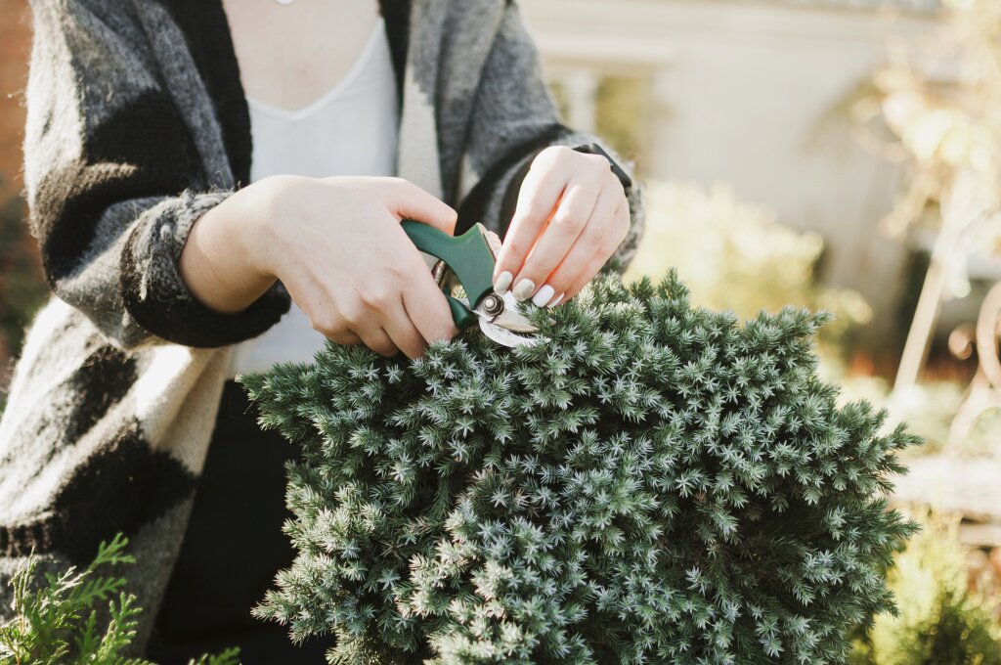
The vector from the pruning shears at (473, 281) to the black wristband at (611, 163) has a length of 16.0 centimeters.
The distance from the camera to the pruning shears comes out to 48.6 centimeters.
